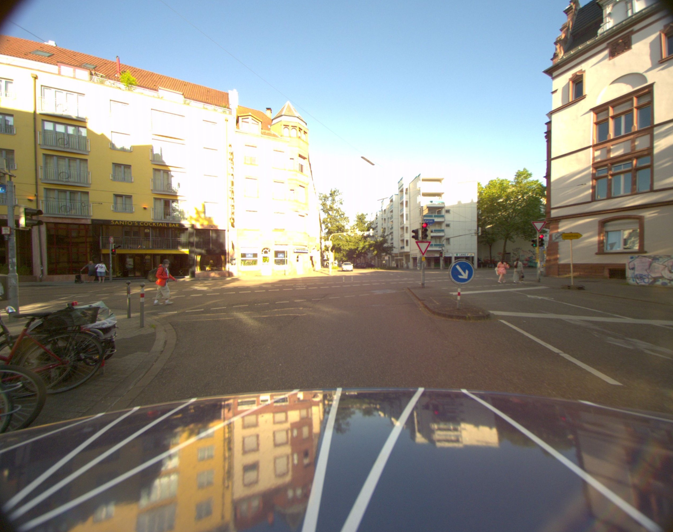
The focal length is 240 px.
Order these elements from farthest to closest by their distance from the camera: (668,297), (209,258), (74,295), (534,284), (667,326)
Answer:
(209,258) → (534,284) → (74,295) → (668,297) → (667,326)

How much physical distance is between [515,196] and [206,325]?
56.6 m

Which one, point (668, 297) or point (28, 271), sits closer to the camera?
point (668, 297)

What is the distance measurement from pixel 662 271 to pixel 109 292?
29.2 m

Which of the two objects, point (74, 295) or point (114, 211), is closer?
point (74, 295)

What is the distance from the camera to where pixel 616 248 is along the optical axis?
54.9ft

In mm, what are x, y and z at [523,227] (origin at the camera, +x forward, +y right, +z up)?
(45671, 35643, 7279)

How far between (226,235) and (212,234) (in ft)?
4.25

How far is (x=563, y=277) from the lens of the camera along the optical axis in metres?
18.9

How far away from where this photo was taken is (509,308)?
7823 millimetres

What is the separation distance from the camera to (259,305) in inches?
356

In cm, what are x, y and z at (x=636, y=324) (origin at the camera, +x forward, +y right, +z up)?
(603, 763, -148)

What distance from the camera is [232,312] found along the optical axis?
8.02m

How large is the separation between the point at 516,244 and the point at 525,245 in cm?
190

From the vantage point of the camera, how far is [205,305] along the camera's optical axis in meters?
9.35

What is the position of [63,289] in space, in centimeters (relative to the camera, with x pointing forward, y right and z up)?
(1585, -1754, -152)

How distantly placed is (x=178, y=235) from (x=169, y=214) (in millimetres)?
2121

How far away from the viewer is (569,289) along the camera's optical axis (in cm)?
1260

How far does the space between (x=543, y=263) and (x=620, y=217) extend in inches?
273

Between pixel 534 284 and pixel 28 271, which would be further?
pixel 28 271

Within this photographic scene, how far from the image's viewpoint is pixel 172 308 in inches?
351

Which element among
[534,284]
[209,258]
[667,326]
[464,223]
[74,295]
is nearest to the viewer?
[667,326]

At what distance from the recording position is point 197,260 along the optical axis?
27645 millimetres
